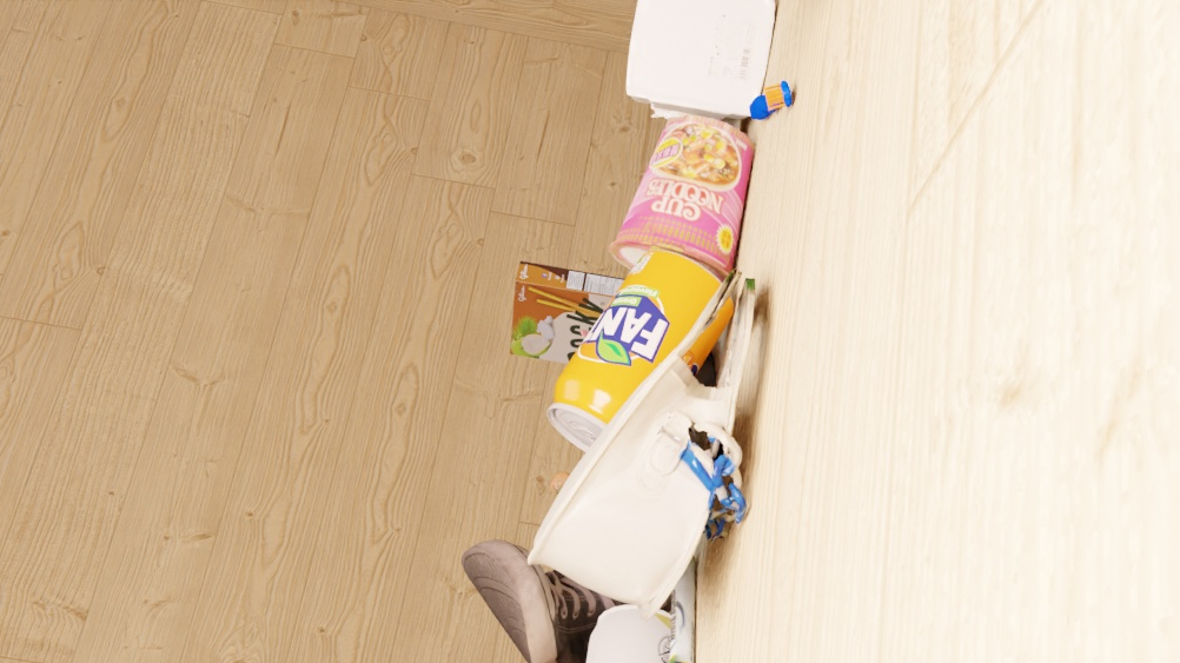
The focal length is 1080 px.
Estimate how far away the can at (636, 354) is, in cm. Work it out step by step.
Edges: (704, 265), (576, 446)
True size ≈ 15.5 cm
Size in the image = √((704 - 576)² + (446 - 265)²) = 222 px
Distance from the camera = focal length × true size / size in the image = 1080 × 15.5 / 222 = 75.4 cm
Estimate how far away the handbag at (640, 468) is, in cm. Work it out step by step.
Edges: (751, 280), (531, 564)
True size ≈ 20.6 cm
Size in the image = √((751 - 531)² + (564 - 280)²) = 359 px
Distance from the camera = focal length × true size / size in the image = 1080 × 20.6 / 359 = 62.0 cm
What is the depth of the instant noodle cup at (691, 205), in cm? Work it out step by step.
Edges: (697, 116), (673, 251)
True size ≈ 10.4 cm
Size in the image = √((697 - 673)² + (251 - 116)²) = 137 px
Distance from the camera = focal length × true size / size in the image = 1080 × 10.4 / 137 = 82.0 cm
